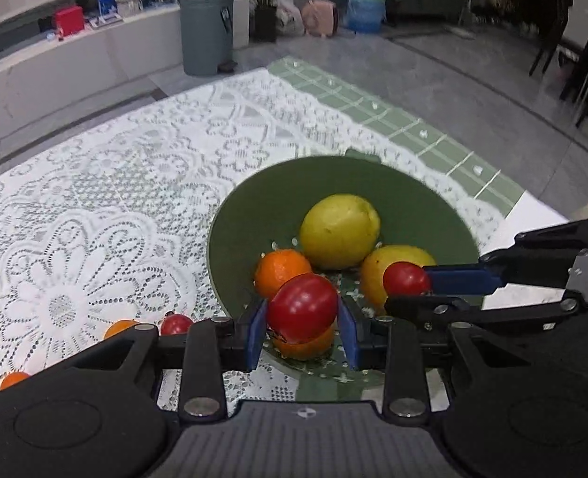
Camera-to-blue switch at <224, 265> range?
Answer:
I can't find the blue switch in this picture.
